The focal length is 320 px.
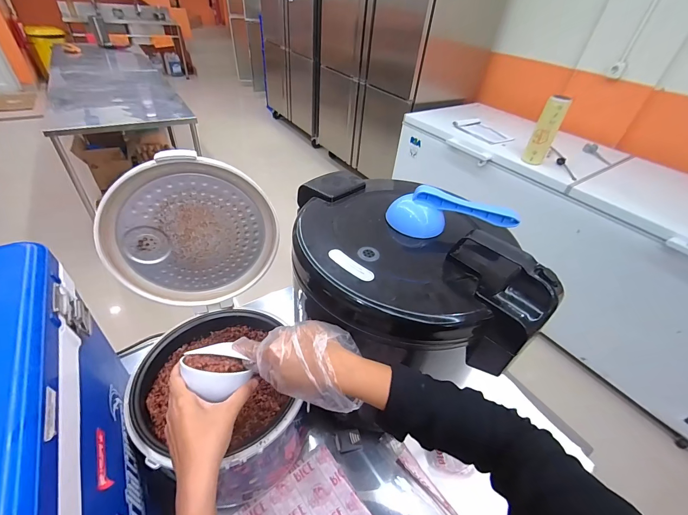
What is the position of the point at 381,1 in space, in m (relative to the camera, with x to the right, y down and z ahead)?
(0.260, -1.769, 2.190)

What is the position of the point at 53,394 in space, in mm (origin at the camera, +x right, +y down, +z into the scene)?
(-250, 118, 272)

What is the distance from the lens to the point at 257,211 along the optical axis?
20.19 inches

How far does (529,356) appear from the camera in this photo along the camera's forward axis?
5.588 feet

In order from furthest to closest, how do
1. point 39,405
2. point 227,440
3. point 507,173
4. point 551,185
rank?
1. point 507,173
2. point 551,185
3. point 227,440
4. point 39,405

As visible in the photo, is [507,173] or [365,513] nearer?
[365,513]

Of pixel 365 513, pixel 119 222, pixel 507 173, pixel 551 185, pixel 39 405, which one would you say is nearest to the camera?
pixel 39 405

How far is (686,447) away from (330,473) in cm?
175.9

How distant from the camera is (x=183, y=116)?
186.5 centimetres

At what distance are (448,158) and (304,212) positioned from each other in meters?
1.73

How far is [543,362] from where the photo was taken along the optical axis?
65.52 inches

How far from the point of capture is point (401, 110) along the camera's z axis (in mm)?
2187

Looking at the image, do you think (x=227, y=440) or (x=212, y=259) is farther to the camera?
(x=212, y=259)

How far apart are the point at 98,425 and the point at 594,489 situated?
0.48 m

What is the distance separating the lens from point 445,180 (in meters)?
2.14

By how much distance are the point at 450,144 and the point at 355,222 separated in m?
1.68

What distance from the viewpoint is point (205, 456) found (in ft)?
1.04

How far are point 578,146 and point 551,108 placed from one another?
61.4cm

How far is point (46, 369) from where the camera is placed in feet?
0.92

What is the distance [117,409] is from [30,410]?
7.08 inches

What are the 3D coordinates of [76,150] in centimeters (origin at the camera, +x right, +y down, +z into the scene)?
(-186.5, -74.7, 221.1)

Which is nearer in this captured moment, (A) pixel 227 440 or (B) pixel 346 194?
(A) pixel 227 440

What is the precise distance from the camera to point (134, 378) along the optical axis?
44.9cm
